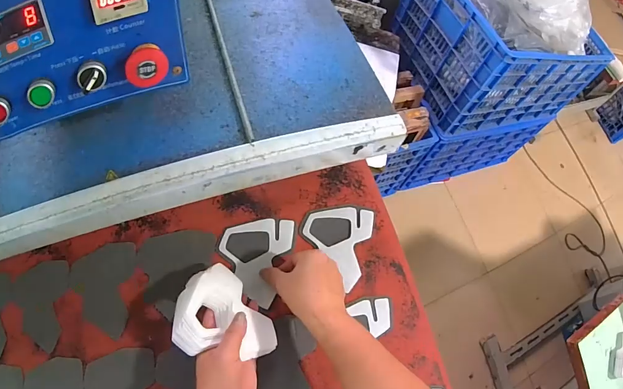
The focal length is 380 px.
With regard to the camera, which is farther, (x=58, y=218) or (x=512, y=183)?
(x=512, y=183)

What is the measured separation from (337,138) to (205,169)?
0.507 feet

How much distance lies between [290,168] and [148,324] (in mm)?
270

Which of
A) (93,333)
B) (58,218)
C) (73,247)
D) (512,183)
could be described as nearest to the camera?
(58,218)

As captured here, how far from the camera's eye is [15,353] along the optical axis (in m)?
0.373

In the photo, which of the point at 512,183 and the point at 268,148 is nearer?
the point at 268,148

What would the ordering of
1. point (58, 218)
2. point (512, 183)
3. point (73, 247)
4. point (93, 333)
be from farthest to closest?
point (512, 183) → point (73, 247) → point (93, 333) → point (58, 218)

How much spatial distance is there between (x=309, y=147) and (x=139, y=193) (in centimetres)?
19.7

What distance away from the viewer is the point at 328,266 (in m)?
0.429

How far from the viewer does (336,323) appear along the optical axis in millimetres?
362

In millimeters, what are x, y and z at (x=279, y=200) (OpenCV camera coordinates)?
(-46, 9, 535)

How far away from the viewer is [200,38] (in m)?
0.487

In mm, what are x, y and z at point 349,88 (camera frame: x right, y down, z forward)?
(49, -138, 476)

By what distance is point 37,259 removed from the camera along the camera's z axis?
0.432 metres

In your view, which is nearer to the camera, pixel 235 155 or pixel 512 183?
pixel 235 155

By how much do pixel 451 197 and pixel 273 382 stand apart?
1.310m

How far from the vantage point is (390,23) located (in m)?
1.223

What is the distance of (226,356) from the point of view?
359mm

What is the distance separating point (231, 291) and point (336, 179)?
232 mm

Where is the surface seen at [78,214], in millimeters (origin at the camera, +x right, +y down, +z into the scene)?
(-255, 19, 357)

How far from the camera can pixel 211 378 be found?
1.127ft

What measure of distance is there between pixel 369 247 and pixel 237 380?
10.37 inches

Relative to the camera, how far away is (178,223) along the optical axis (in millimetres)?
501
